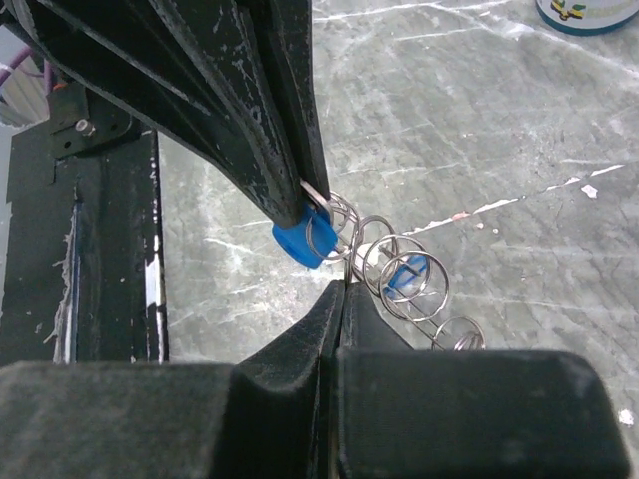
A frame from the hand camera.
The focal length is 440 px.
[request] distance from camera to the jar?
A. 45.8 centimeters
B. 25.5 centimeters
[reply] B. 25.5 centimeters
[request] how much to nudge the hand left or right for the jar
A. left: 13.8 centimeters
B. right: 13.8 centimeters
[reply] B. right: 13.8 centimeters
